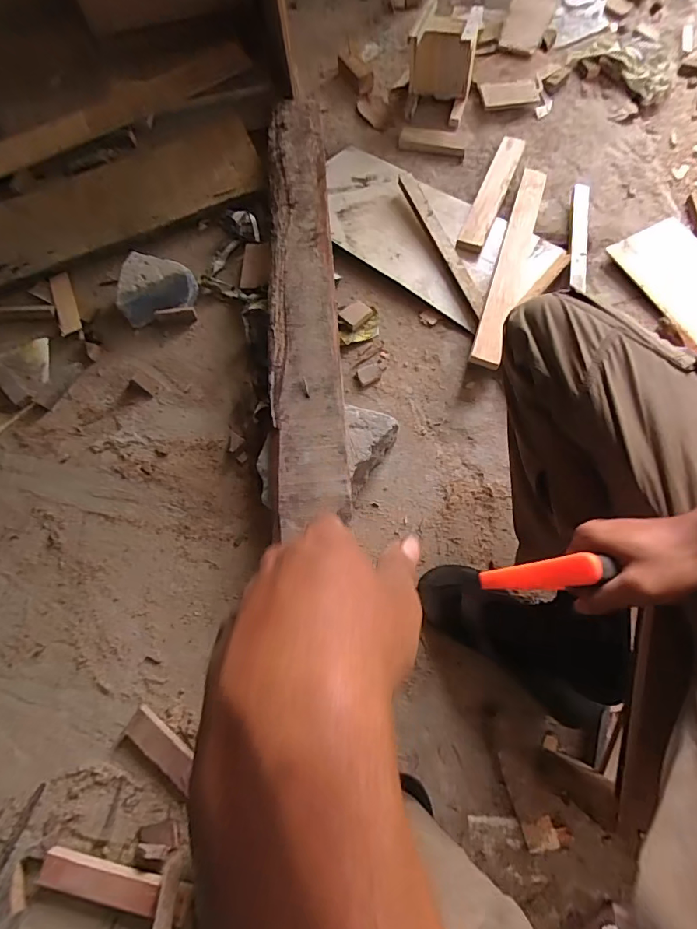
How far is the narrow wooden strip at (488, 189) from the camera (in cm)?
92.8
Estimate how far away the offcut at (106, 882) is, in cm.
56.0
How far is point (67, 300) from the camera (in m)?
0.888
